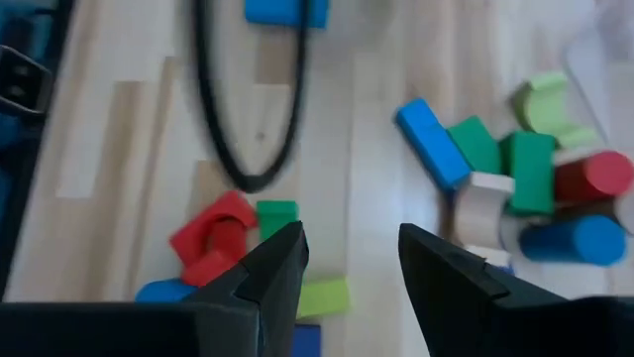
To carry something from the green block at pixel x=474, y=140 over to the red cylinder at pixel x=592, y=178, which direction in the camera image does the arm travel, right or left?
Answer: right
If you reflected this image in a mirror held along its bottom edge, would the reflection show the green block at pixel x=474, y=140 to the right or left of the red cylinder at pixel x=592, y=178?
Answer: left
